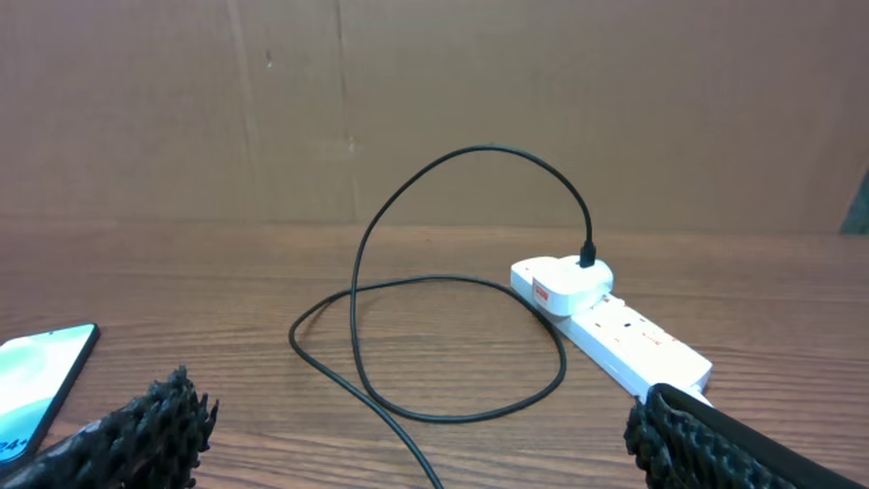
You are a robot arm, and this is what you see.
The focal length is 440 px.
### whats the distance gripper tips -> the phone
Report lengths in metres. A rough figure will do.
0.44 m

